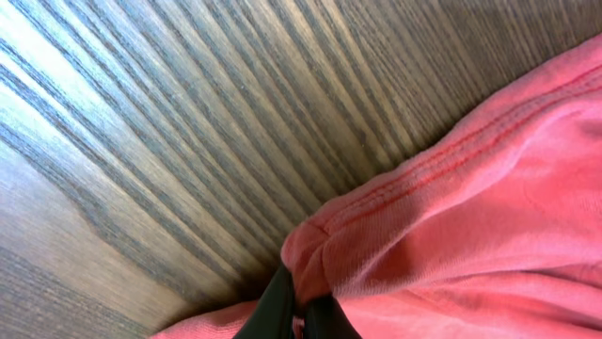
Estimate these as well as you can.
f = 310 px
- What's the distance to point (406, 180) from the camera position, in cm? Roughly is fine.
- It's about 12 centimeters away.
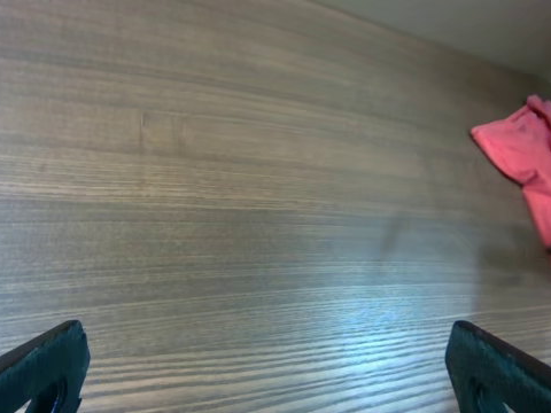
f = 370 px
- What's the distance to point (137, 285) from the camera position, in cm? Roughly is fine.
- It's about 28 centimeters away.
